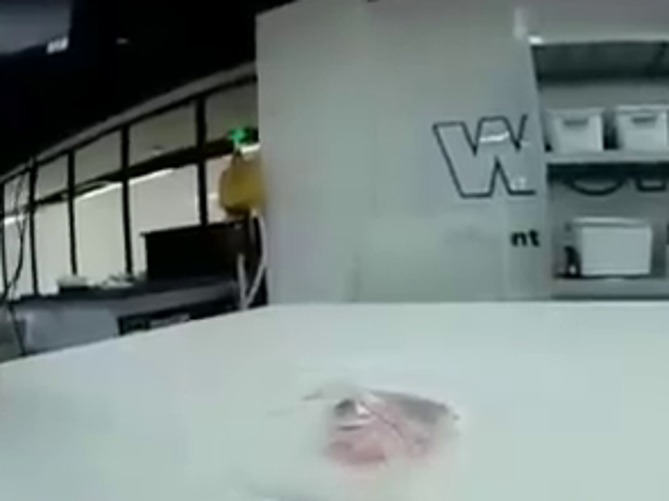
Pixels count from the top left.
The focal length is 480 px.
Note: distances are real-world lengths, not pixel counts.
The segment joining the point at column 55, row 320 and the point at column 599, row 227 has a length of 277 cm.
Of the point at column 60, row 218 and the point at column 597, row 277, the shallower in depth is the point at column 597, row 277.
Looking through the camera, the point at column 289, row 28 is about 295 cm away.
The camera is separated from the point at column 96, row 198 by 443 cm.
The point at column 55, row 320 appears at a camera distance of 222 cm.
